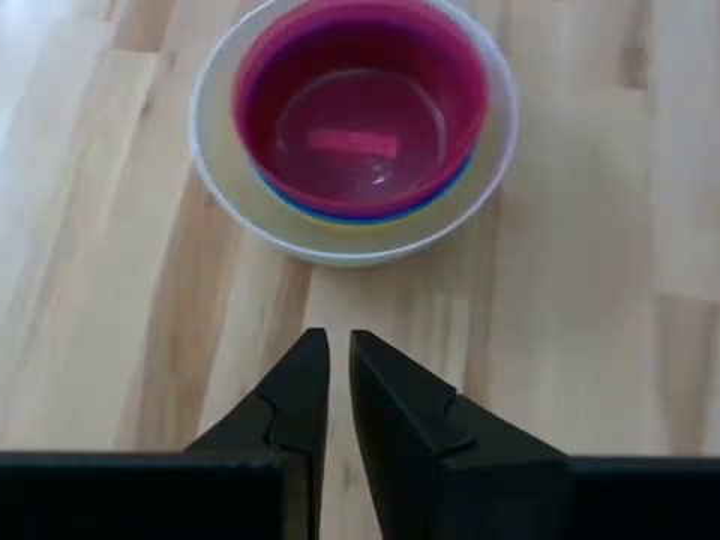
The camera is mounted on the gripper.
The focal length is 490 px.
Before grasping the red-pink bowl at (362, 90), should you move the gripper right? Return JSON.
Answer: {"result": true}
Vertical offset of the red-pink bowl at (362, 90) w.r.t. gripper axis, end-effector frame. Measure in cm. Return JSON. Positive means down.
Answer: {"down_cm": -6.0}
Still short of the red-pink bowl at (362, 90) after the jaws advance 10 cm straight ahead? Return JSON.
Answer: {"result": true}
